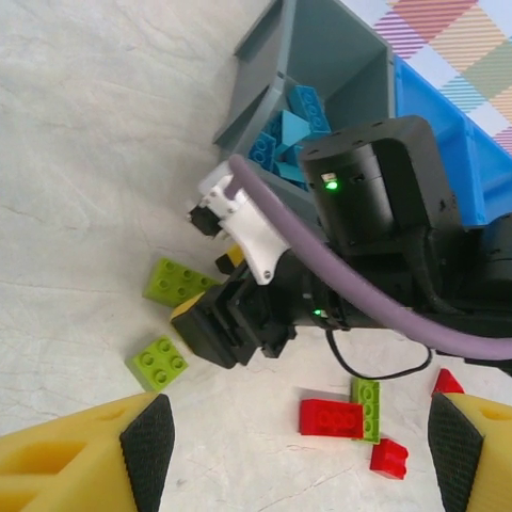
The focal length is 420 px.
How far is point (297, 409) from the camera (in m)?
0.39
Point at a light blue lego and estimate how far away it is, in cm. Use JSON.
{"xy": [302, 98], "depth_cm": 50.8}
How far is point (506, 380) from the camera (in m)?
0.64
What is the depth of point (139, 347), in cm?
32.4
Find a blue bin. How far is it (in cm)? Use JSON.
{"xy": [504, 187], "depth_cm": 66.4}
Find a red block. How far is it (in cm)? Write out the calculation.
Position in the image: (329, 418)
Edge pixels: (330, 435), (333, 401)
Size in the image = √((333 - 330)² + (435 - 401)²) = 34 px
Real size ≈ 3.0 cm
Depth = focal length × real size / size in the image = 420 × 3.0 / 34 = 37.1 cm
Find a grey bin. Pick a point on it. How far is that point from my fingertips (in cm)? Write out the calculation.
Where the fingertips would meet: at (301, 415), depth ≈ 9.3 cm
Grey bin: at (312, 43), depth ≈ 49.6 cm
Ahead = object depth - fingertip depth = 49.6 - 9.3 = 40.3 cm
Right of the fingertips ≈ 1.6 cm
Down from the fingertips ≈ -29.0 cm
Distance = √(ahead² + right² + down²) = √(40.3² + 1.6² + (-29.0)²) = 49.7 cm
